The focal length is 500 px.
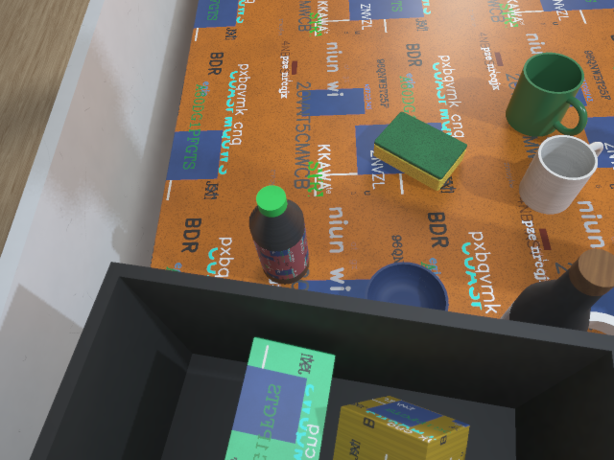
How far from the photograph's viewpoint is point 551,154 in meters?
0.634

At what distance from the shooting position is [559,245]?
616 mm

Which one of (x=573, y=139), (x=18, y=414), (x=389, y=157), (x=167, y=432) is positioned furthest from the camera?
(x=389, y=157)

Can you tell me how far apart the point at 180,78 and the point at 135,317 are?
2.281 ft

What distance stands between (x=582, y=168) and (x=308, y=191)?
1.133ft

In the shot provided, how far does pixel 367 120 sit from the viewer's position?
735mm

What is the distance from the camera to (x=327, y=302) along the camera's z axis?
365mm

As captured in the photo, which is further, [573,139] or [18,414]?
[573,139]

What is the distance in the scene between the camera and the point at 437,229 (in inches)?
25.11

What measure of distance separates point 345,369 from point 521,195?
13.24 inches

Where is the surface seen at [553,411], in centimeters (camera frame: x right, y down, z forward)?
(20.8, 15.4, 42.2)

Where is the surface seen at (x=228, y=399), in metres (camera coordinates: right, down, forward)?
(-0.086, 0.186, 0.547)

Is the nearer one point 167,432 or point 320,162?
point 167,432

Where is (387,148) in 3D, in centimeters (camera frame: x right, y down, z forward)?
(10.7, -11.0, 66.7)

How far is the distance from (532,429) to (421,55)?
1.876 ft

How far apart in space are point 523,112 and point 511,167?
76 millimetres

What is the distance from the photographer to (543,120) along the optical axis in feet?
2.203

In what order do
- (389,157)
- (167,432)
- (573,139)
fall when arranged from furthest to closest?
(389,157)
(573,139)
(167,432)

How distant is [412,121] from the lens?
2.253 ft

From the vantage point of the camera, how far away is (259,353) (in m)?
0.395

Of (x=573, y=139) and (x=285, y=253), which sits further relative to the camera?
(x=573, y=139)

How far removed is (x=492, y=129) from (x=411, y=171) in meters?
0.147

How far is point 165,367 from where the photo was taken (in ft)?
1.645
